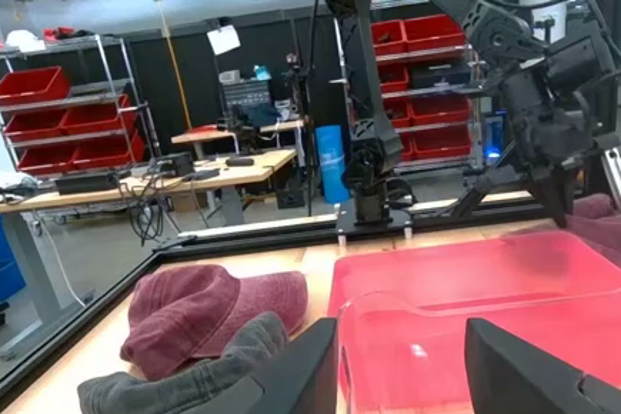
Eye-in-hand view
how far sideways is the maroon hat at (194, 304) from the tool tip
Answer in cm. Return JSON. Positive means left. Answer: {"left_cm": 17.7}
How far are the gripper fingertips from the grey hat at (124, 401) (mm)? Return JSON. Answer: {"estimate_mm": 312}
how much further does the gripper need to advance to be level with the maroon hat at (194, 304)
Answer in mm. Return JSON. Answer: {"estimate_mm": 317}
